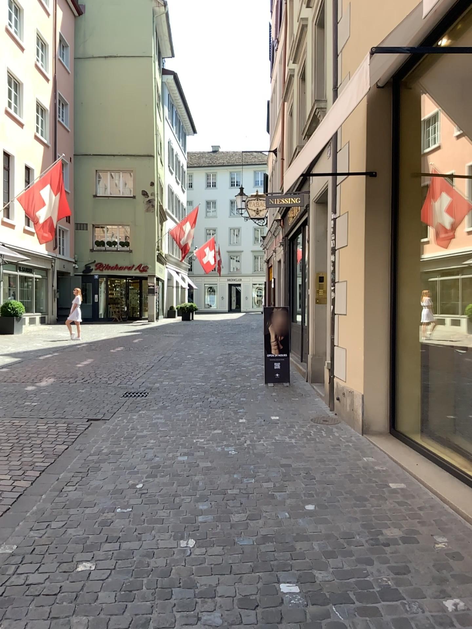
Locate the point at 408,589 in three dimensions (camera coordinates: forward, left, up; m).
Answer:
(2.44, -0.79, -1.29)

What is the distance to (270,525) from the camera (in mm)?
3123

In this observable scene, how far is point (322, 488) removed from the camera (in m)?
3.69

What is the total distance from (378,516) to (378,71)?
255cm

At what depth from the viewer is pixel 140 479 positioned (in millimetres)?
3949

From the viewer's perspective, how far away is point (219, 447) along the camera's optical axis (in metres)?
4.68

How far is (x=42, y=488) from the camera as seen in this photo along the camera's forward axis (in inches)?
149

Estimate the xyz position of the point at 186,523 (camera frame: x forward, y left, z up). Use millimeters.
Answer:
(3184, 304, -1278)

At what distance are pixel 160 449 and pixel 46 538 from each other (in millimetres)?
1672

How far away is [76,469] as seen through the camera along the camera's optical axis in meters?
4.17

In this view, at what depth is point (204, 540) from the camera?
117 inches

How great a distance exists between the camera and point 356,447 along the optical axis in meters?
4.59

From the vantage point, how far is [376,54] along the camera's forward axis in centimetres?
261

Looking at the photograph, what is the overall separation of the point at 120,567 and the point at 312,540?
104 centimetres

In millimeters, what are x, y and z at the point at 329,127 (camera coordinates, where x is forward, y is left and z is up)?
(3264, -574, 1149)

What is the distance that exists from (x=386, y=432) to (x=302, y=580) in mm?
2507
